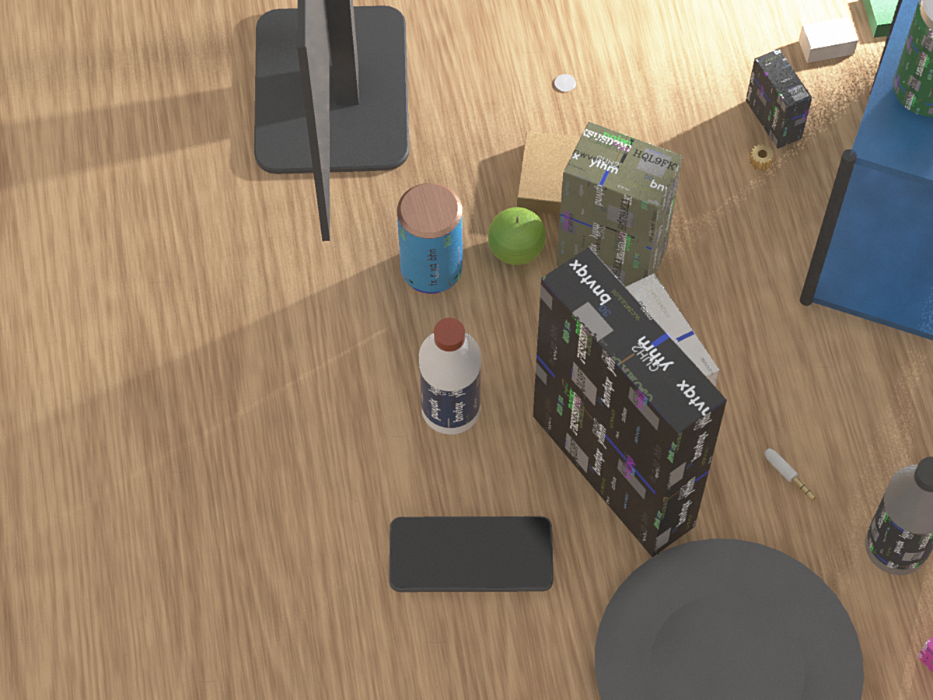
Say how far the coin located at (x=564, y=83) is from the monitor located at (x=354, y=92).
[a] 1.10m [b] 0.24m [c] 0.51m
[b]
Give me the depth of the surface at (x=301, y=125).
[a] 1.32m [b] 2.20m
[b]
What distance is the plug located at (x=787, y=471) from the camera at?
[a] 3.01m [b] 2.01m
[b]
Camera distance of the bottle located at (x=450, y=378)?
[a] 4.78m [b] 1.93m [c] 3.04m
[b]
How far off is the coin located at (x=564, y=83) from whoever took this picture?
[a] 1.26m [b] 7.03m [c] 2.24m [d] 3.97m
[c]
